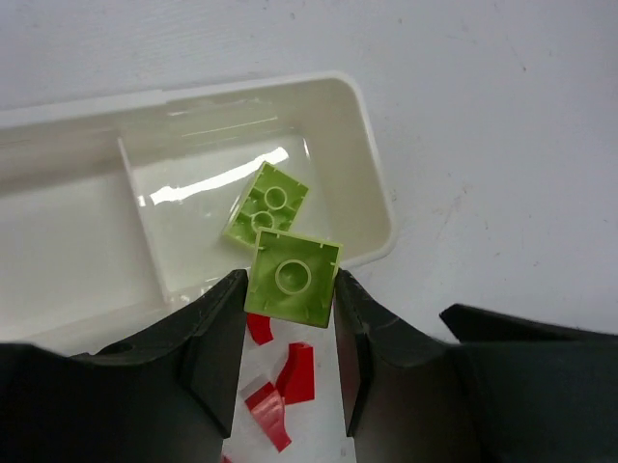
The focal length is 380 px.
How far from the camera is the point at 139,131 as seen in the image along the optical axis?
0.178 metres

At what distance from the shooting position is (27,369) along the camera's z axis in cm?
3.5

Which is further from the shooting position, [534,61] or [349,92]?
[534,61]

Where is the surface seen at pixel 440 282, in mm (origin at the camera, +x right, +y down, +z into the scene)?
(95, 33, 277)

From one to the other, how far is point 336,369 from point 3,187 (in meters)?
0.211

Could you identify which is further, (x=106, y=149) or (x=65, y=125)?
(x=106, y=149)

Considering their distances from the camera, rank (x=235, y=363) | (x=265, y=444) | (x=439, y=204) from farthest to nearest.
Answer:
(x=439, y=204)
(x=265, y=444)
(x=235, y=363)

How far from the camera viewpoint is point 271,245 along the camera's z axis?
13.6cm

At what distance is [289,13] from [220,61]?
0.196 ft

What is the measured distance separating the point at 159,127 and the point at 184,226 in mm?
58

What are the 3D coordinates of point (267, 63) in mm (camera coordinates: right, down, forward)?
(-28, -112, 242)

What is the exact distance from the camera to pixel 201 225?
8.65 inches

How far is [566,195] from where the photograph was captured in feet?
1.073

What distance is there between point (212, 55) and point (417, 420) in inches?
9.37

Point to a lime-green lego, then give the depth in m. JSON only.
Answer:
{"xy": [292, 265], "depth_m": 0.136}

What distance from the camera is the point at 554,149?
32.5cm

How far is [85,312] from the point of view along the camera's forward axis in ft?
0.645

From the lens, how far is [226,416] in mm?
103
